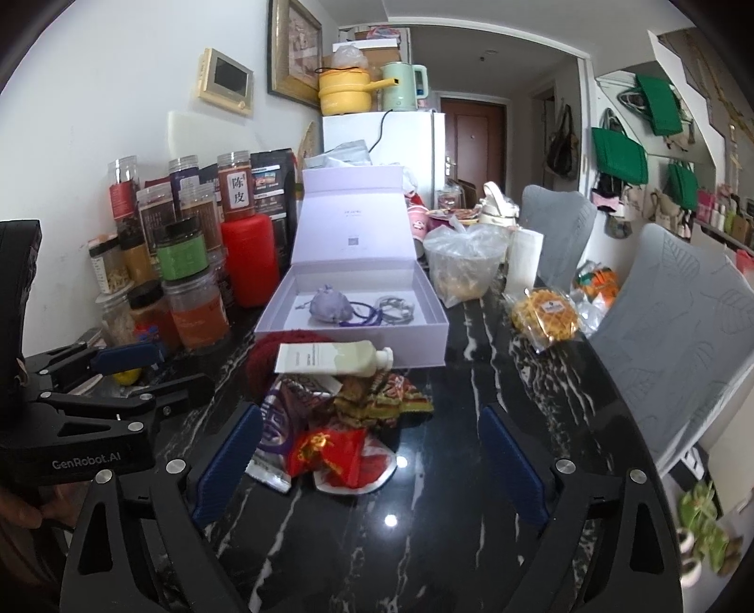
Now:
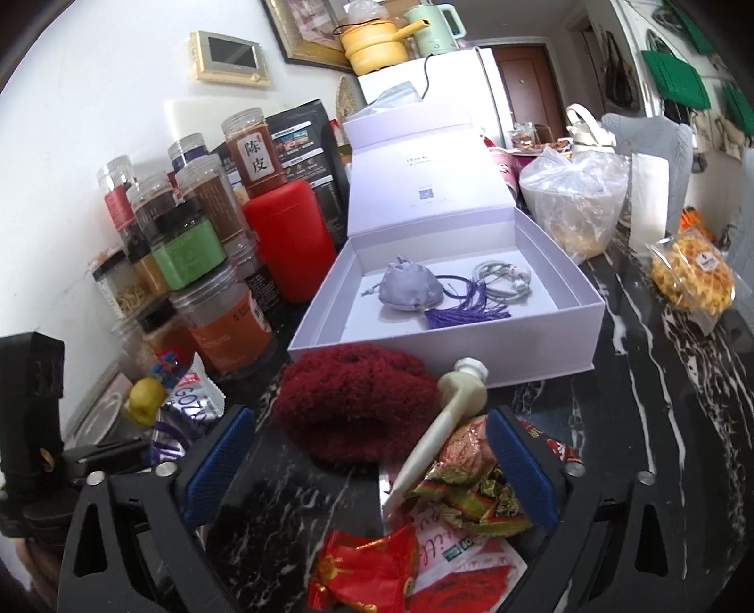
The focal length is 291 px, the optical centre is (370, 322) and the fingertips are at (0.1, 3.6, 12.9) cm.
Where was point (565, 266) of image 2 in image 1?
[434, 304]
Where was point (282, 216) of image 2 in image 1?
[247, 241]
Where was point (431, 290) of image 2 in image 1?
[345, 309]
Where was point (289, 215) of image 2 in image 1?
[252, 242]
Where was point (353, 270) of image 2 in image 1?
[291, 289]
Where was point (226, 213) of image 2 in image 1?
[212, 230]
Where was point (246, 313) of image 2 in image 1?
[216, 308]
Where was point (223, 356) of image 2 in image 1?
[195, 336]
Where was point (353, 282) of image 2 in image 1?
[290, 298]
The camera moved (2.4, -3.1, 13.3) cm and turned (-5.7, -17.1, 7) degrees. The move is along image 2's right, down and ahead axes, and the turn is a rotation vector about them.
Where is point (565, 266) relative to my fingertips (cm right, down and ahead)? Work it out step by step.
Same point in image 1: (434, 304)
Lens distortion: too large to triangulate
Depth by eye ≈ 19.6 cm
Right of the camera ≈ 15.9 cm
Down from the camera ≈ -4.5 cm
Offset = (right, down, depth) - fingertips = (15.9, -4.5, 19.6) - (0.1, 3.6, 12.9) = (15.8, -8.1, 6.7) cm
Between the fingers? no
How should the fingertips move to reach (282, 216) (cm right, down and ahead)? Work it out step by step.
Same point in image 1: (247, 241)
Lens distortion: too large to triangulate
Depth by eye ≈ 31.7 cm
Right of the camera ≈ -10.5 cm
Down from the camera ≈ -12.5 cm
Offset = (right, down, depth) - fingertips = (-10.5, -12.5, 31.7) - (0.1, 3.6, 12.9) = (-10.6, -16.1, 18.8) cm
Between the fingers? no
